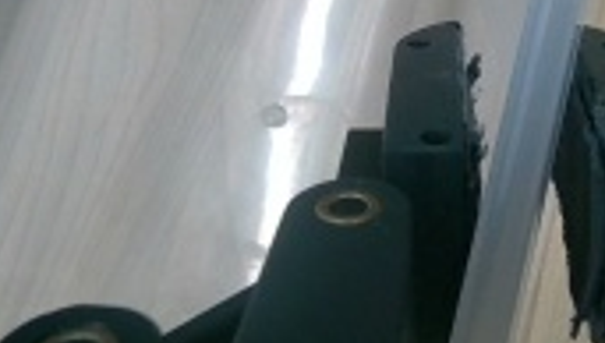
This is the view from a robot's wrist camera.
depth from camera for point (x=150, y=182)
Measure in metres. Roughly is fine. 0.20 metres.
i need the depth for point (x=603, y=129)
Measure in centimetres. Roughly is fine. 8 centimetres.
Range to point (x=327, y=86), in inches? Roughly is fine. 7 inches.
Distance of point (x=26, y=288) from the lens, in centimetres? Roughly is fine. 20 centimetres.
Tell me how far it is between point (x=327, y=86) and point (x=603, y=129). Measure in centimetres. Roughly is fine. 11 centimetres.
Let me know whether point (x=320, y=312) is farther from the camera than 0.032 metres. Yes.
